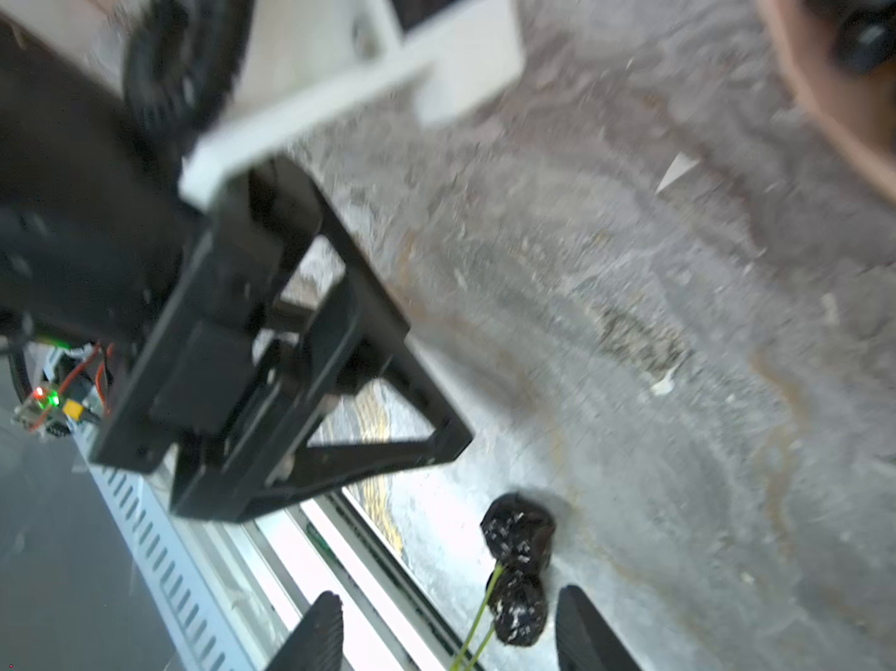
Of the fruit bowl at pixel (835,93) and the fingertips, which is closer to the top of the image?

the fruit bowl at pixel (835,93)

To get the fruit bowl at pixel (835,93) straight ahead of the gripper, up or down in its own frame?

up

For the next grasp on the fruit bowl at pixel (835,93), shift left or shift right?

right

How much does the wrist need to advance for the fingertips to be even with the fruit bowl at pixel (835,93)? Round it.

9 cm

